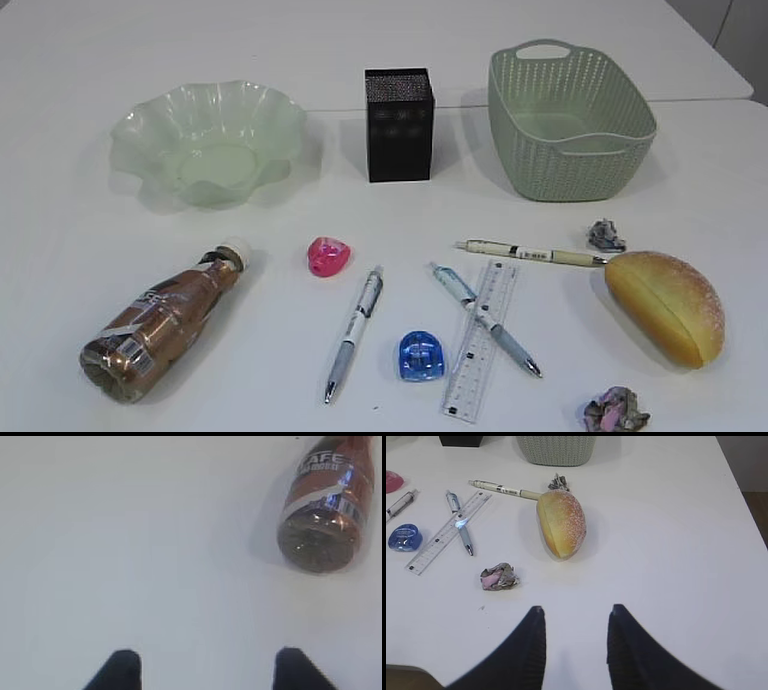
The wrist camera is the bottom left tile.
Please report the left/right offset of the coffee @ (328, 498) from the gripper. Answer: 8.5 centimeters to the right.
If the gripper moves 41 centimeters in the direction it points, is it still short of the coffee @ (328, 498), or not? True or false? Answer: false
